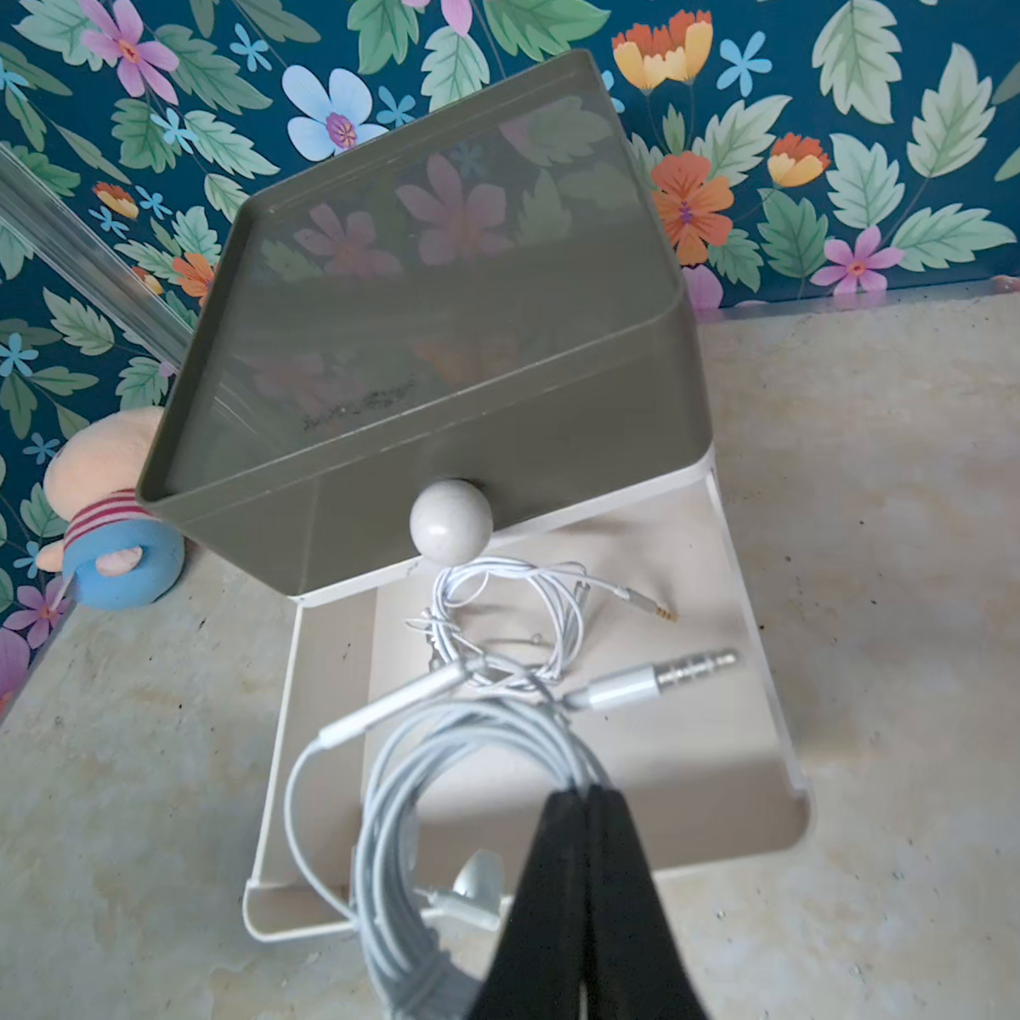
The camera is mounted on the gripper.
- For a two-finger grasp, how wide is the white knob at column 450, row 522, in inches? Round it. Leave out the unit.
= 1
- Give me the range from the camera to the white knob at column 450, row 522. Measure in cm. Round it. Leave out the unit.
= 19
